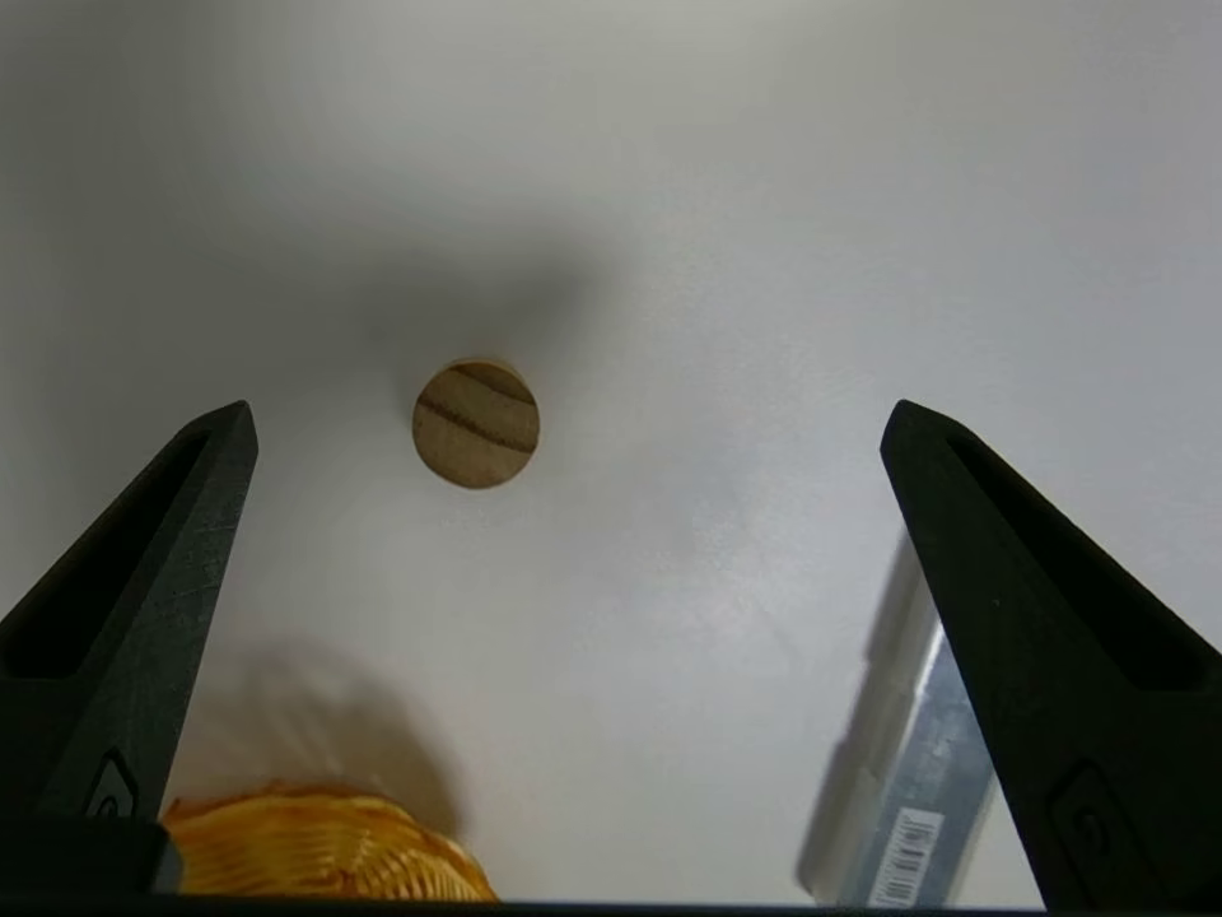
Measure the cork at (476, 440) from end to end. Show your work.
True size ≈ 3.3 cm
Edge pixels: (476, 359), (476, 489)
Size in pixels = 489 - 359 = 130 px
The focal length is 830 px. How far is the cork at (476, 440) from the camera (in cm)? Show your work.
Depth = focal length × true size / size in pixels = 830 × 3.3 / 130 = 21.1 cm
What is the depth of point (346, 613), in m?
0.24
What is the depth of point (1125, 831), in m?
0.07
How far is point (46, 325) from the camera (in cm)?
22.3
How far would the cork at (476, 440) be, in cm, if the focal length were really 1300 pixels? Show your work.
Depth = focal length × true size / size in pixels = 1300 × 3.3 / 130 = 33.0 cm
